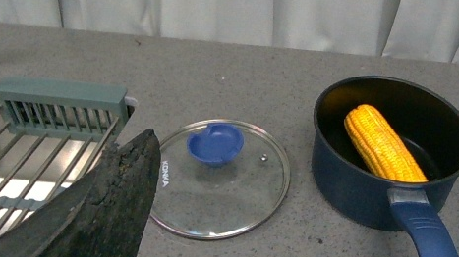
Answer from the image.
how far left or right do the fingers have to go to be in line with the corn @ 387,159 right by 9.9 centimetres
How long is a straight line from the fingertips to the pot @ 431,128? 41.4 centimetres
How much further along its pointing direction must the tool tip go to reach the level of the corn @ 387,159? 23.0 centimetres
vertical offset, wrist-cam image, gripper line to the corn @ 387,159 down by 21.6 centimetres
